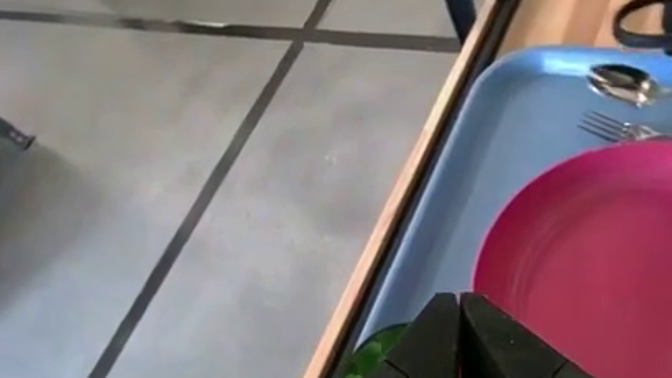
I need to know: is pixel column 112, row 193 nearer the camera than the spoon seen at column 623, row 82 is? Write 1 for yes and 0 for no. 0
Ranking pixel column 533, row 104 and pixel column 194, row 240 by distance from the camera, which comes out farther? pixel column 194, row 240
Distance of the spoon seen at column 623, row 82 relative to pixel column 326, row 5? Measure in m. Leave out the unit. 2.04
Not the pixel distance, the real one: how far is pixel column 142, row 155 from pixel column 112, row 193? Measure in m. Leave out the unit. 0.19
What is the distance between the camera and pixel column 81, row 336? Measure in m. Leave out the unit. 1.91
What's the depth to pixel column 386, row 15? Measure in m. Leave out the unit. 2.13
